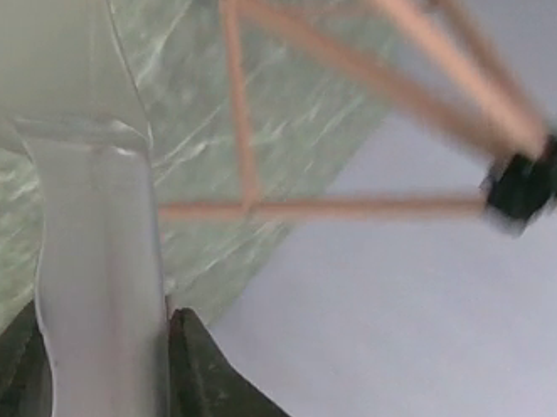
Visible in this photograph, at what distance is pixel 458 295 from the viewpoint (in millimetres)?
993

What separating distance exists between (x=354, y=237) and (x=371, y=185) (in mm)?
79

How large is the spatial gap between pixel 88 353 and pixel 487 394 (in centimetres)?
90.5

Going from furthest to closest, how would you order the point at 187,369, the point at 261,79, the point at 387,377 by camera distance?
the point at 387,377
the point at 261,79
the point at 187,369

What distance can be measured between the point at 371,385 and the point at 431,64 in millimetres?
410

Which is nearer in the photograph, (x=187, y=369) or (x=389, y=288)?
(x=187, y=369)

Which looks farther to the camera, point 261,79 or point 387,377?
point 387,377

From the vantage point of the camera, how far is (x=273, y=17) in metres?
0.483

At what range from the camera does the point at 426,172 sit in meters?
1.050

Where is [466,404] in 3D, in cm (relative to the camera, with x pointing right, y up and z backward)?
(22.9, -24.5, -94.9)

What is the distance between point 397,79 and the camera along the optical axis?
45.3 cm

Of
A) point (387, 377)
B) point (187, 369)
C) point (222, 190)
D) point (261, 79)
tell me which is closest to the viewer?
point (187, 369)

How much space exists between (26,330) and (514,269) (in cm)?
93.9

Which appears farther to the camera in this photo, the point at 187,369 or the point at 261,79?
the point at 261,79

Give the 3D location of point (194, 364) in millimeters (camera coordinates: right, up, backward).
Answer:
(-13, -23, -107)

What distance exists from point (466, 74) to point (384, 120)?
27.46 inches

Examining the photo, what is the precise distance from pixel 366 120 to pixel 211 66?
16.58 inches

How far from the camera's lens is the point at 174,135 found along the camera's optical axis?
61.9 cm

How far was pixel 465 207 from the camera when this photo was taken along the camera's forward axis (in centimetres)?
43.6

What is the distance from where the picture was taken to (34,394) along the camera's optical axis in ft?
0.320

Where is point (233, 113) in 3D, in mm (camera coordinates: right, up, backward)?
(-45, 87, -679)

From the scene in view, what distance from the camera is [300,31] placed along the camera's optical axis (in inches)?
18.72

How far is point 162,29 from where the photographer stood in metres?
0.521
